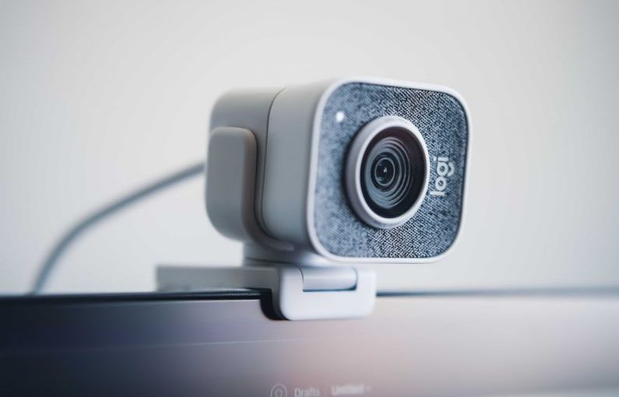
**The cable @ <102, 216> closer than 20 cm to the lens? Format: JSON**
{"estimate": false}

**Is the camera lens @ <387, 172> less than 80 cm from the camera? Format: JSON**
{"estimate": true}

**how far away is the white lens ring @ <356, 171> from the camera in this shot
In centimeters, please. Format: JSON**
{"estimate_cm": 32.0}

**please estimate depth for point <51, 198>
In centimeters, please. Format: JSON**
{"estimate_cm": 43.7}

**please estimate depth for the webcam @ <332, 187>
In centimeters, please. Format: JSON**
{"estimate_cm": 31.8}

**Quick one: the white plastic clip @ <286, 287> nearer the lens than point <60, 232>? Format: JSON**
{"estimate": true}

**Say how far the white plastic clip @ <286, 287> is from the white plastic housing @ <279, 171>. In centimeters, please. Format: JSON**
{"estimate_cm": 3.3}

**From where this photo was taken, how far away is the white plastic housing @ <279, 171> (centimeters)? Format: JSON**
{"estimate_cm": 32.8}

